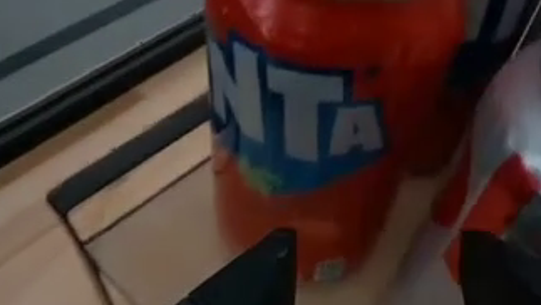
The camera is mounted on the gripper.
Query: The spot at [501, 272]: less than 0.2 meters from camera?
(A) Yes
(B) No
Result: (A) Yes
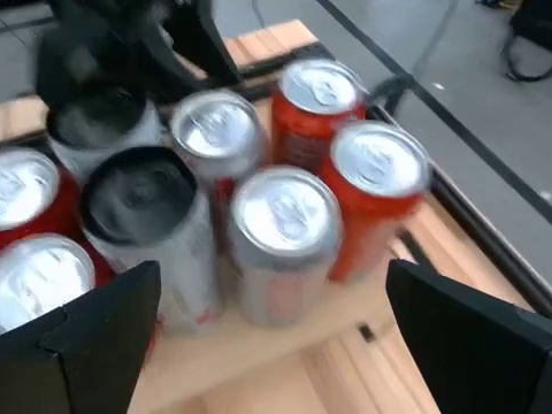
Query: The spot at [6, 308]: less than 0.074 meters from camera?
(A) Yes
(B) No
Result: (B) No
